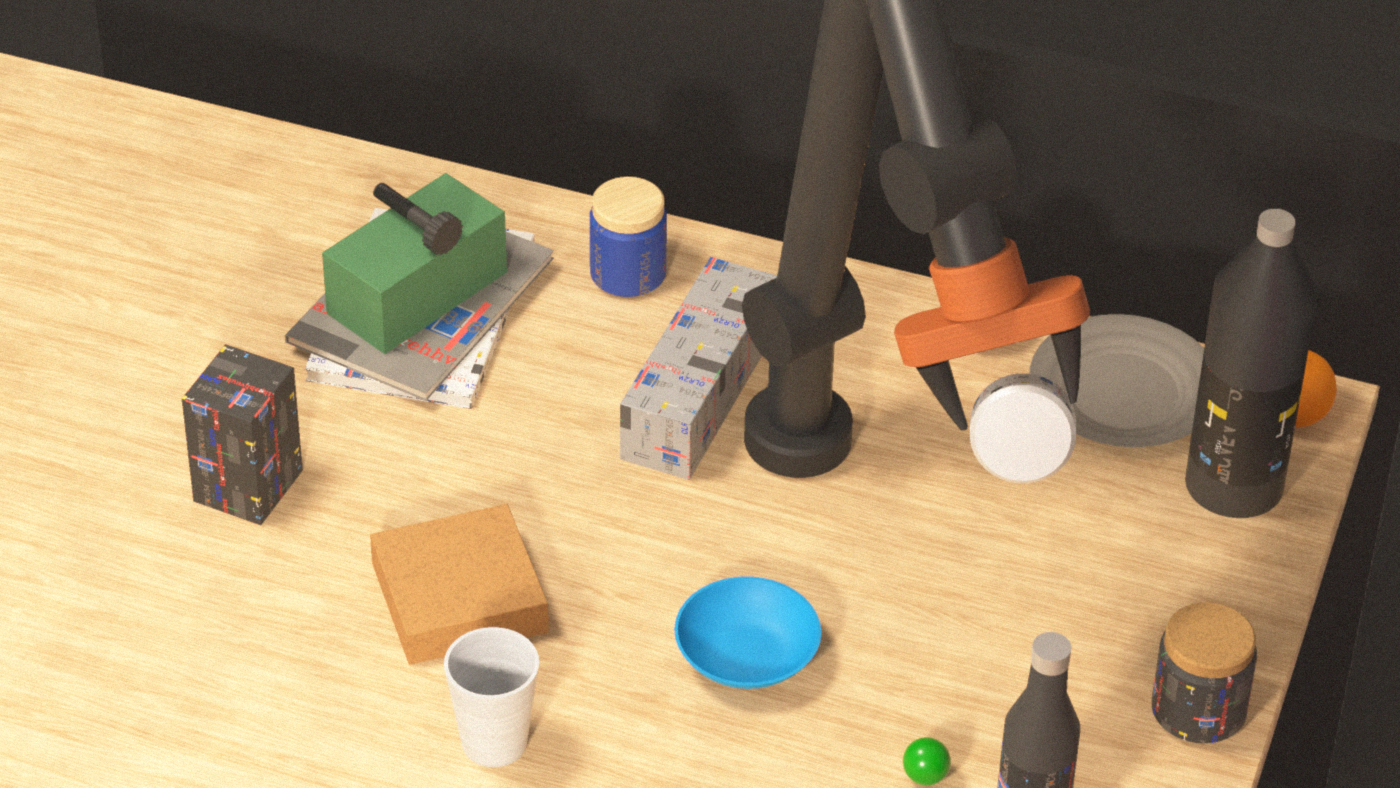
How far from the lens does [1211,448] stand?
3.251 metres

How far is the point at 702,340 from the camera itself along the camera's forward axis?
10.972ft

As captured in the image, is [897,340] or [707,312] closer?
[897,340]

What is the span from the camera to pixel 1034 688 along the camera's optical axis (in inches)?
113.70

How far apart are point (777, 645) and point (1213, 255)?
0.752 meters

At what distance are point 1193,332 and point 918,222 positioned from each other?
0.889m

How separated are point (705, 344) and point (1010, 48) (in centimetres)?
48.5

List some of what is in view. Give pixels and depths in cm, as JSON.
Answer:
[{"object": "can", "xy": [1023, 428], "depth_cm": 298.7}, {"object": "box", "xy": [407, 275], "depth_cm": 335.4}]

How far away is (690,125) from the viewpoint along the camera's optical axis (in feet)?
12.430

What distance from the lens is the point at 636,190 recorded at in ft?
11.327

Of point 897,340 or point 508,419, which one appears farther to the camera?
point 508,419

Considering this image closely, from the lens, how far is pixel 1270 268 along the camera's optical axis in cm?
311.8

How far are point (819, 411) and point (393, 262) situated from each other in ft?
1.348

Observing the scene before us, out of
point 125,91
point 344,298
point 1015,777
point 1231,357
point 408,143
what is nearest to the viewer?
point 1015,777

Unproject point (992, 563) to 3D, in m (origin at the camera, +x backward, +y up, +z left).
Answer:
(-3.249, -0.147, -0.255)

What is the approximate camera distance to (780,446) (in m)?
3.299

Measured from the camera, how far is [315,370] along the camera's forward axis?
133.43 inches

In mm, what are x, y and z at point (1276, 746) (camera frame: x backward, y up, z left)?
(-4111, -388, -635)
